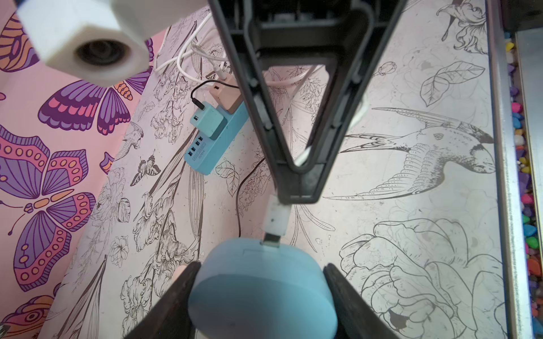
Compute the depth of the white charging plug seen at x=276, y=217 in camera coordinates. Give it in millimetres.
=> 81
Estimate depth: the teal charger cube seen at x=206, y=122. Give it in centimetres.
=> 29.4
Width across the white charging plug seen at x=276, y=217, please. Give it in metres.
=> 0.010
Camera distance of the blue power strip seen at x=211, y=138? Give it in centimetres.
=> 31.6
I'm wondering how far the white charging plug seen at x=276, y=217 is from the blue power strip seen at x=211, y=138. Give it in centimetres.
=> 26.0
